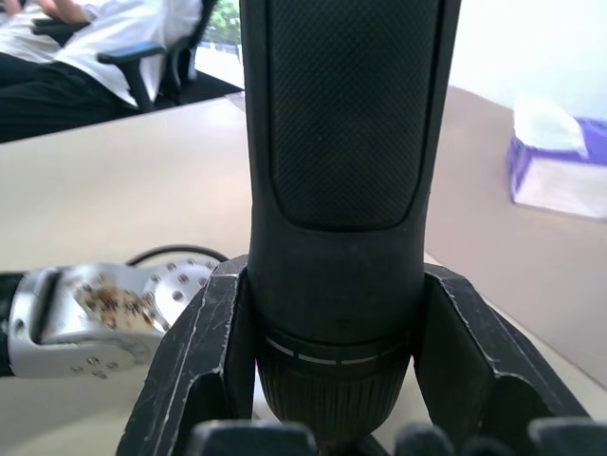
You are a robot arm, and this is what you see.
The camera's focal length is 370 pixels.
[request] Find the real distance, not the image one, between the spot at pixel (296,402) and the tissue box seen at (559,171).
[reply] 0.405m.
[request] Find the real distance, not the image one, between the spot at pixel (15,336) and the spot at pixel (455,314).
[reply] 0.201m.
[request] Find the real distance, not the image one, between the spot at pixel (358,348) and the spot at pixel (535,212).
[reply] 0.418m.
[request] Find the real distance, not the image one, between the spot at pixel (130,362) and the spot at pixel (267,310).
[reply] 0.169m.
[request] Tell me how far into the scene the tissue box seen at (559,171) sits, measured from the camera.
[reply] 0.374m.
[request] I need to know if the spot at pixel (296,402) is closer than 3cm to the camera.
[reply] No.
